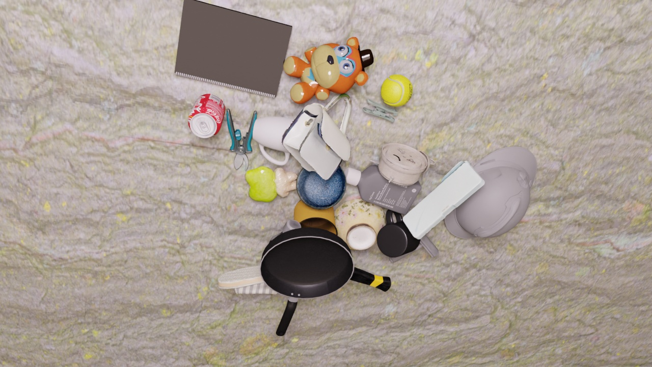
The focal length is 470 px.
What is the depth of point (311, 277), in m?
1.04
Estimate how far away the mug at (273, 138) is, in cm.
99.5
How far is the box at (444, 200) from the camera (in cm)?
106.9
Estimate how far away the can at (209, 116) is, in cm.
93.8
